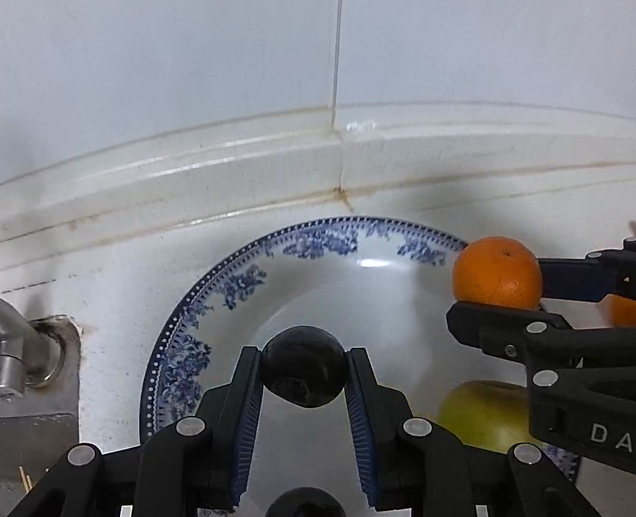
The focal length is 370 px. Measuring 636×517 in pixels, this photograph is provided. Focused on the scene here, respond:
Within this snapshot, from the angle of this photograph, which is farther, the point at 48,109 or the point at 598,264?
the point at 48,109

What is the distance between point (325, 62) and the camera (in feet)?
0.643

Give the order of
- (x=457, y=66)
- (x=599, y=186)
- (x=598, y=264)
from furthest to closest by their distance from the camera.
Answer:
(x=599, y=186) → (x=457, y=66) → (x=598, y=264)

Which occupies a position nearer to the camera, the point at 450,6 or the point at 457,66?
the point at 450,6

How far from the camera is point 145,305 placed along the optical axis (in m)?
0.193

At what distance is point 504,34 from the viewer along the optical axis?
20.4cm

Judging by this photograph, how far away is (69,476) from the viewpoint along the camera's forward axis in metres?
0.053

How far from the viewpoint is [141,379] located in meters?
0.165

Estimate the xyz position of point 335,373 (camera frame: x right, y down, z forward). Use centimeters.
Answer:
(0.5, 3.5, 10.9)

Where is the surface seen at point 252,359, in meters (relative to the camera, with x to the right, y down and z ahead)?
(-0.020, 0.031, 0.109)

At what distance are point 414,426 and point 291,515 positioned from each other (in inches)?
2.74

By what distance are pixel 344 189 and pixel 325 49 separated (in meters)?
0.100

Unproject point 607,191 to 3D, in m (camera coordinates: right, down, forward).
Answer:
(0.308, -0.072, 0.299)

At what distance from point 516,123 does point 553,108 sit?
0.053 m

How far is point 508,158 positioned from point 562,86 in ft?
0.305

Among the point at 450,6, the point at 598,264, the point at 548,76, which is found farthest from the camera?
the point at 548,76

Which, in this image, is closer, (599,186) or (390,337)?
(390,337)

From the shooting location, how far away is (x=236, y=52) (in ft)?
0.577

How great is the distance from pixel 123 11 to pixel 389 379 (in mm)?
226

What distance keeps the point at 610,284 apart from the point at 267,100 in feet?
0.667

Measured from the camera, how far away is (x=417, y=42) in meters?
0.199

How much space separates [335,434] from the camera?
5.87 inches

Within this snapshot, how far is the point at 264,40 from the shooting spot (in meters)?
0.175
